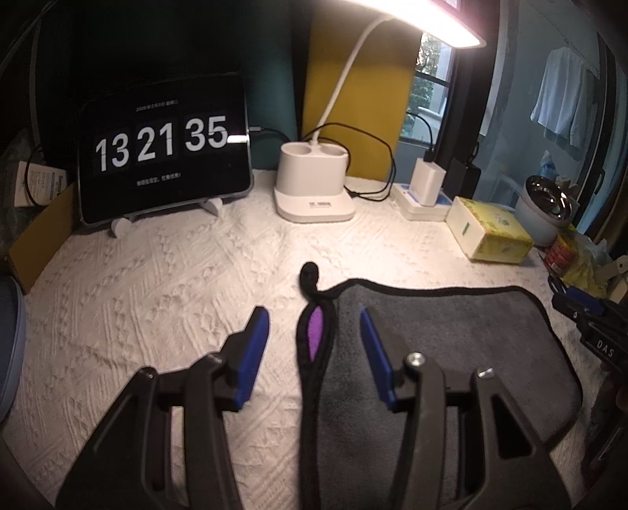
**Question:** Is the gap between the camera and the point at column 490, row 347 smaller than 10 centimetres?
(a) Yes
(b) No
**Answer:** b

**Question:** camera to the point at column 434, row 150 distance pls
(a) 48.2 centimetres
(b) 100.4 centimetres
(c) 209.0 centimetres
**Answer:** a

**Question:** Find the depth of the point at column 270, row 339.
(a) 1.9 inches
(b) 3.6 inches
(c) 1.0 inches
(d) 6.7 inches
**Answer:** d

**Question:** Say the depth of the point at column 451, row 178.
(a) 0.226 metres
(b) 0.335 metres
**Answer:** b

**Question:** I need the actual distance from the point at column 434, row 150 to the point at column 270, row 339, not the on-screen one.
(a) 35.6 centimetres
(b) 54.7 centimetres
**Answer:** b

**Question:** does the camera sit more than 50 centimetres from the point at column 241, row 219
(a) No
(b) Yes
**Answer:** a

